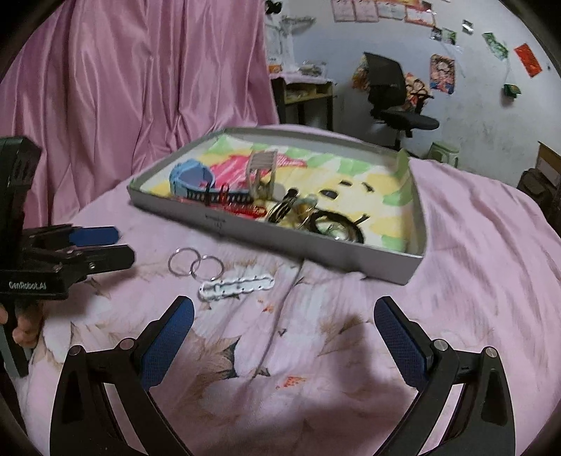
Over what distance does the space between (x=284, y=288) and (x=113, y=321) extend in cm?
14.0

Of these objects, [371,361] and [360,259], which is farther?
[360,259]

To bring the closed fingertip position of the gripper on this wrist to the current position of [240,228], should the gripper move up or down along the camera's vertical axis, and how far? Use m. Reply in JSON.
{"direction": "up", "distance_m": 0.043}

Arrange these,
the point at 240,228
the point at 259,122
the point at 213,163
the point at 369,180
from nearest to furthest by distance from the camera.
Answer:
the point at 240,228
the point at 369,180
the point at 213,163
the point at 259,122

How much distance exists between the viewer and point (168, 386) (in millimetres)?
96

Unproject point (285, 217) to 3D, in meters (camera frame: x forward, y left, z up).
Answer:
(0.222, -0.003, 0.019)

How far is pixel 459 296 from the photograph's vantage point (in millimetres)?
137

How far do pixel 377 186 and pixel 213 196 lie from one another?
21.5 centimetres

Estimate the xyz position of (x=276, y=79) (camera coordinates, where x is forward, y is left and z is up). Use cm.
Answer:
(80.6, 2.8, 72.9)

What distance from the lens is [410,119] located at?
1111mm

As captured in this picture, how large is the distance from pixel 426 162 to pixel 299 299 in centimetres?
49.6

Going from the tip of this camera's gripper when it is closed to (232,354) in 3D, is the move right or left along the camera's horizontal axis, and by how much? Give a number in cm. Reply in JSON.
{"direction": "left", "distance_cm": 3.2}

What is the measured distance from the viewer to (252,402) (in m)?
0.09

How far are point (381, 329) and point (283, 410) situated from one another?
2.58 inches

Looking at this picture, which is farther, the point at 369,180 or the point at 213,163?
the point at 213,163

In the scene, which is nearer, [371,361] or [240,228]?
[371,361]

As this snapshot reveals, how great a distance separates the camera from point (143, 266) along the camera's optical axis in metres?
0.17

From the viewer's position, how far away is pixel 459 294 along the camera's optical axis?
0.14 metres

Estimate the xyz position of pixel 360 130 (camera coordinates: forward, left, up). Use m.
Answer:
(1.787, -0.743, 1.012)

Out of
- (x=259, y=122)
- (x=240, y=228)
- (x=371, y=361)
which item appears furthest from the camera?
(x=259, y=122)

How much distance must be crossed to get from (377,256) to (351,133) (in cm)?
206.5

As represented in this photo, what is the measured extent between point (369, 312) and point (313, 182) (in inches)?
7.54

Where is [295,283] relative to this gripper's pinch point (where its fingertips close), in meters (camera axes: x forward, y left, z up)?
(0.029, -0.008, 0.002)

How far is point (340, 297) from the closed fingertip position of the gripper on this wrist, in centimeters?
3.9

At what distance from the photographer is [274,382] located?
9.9 centimetres

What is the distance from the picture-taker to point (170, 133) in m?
0.74

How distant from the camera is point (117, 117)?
38.4cm
